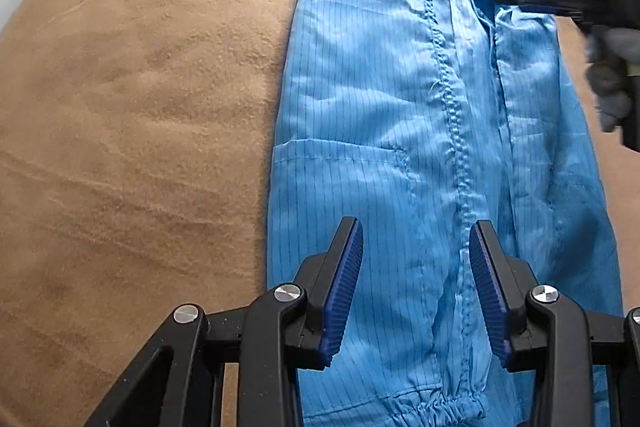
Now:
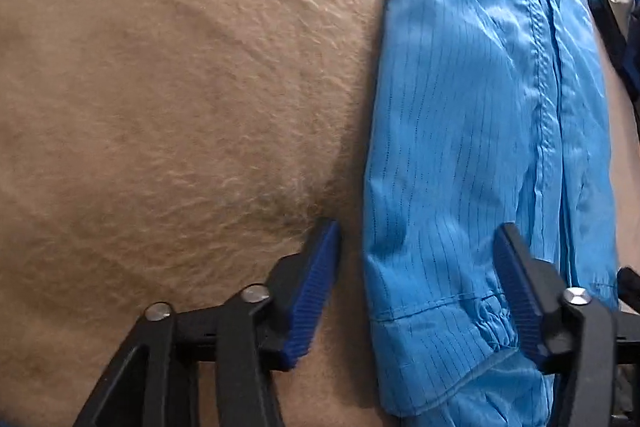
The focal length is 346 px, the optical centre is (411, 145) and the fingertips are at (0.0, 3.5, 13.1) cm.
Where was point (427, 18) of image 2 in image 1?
[291, 203]
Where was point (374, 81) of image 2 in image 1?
[265, 265]
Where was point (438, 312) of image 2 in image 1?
[354, 410]
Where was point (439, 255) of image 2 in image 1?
[351, 369]
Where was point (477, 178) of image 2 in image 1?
[376, 311]
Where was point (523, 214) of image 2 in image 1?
[445, 317]
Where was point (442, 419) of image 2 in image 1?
out of view
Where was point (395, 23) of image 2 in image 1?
[271, 215]
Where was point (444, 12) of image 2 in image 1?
[306, 189]
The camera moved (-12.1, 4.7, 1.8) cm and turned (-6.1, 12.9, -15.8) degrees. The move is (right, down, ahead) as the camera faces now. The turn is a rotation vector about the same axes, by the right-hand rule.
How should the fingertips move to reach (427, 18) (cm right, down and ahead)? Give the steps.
In image 1: (291, 203)
Lens distortion: small
Without the rotation = (291, 203) rotated by (6.1, -12.9, 15.8) degrees = (189, 121)
Shift in x = 189 − 427 = -238 px
Pixels from centre = 189 − 411 = -222 px
Depth = (focal length × move right − pixels from centre × move ahead) ÷ shift = (346 × (-12.1) − (-222) × 1.8) ÷ (-238) = (-4186.6 − (-399.6)) ÷ (-238) = -3787 ÷ (-238) = 15.9 cm
Right of the camera ≈ 0.7 cm
Down from the camera ≈ -6.1 cm
From the fingertips = (right, down, depth) − fingertips = (0.7, -6.1, 15.9) − (0.0, 3.5, 13.1) = (0.7, -9.6, 2.8) cm
Is that point where the fingertips would close? no
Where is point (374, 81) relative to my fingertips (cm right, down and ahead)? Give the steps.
In image 1: (265, 265)
Lens distortion: too large to triangulate
Estimated depth ≈ 14.8 cm
Right of the camera = (x − centre x) × depth ÷ focal length = (374 − 411) × 14.8 ÷ 346 = -1.6 cm
Down from the camera = (y − centre y) × depth ÷ focal length = (81 − 145) × 14.8 ÷ 346 = -2.7 cm
From the fingertips = (right, down, depth) − fingertips = (-1.6, -2.7, 14.8) − (0.0, 3.5, 13.1) = (-1.6, -6.2, 1.7) cm
Is that point where the fingertips would close? no
